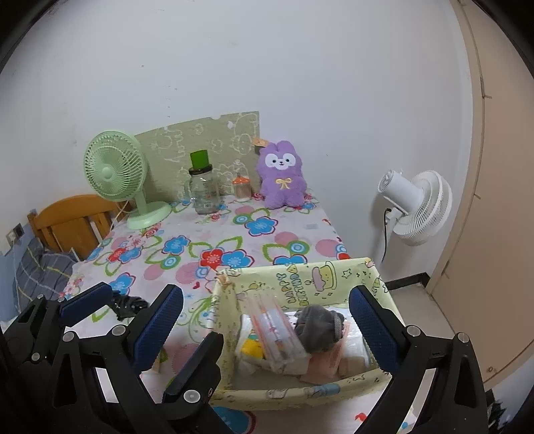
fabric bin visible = Yep
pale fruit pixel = Pale fruit not visible
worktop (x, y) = (x=213, y=233)
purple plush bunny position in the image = (x=282, y=173)
